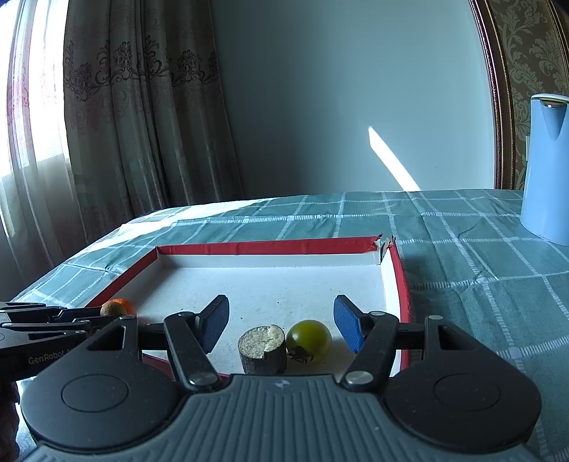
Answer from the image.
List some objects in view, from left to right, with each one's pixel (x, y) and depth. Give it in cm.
orange round fruit: [129, 308], 24.1 cm
gray patterned curtain: [148, 130], 91.6 cm
gray cylindrical block: [262, 350], 16.9 cm
white box with red edges: [283, 284], 29.1 cm
green tomato: [307, 341], 17.3 cm

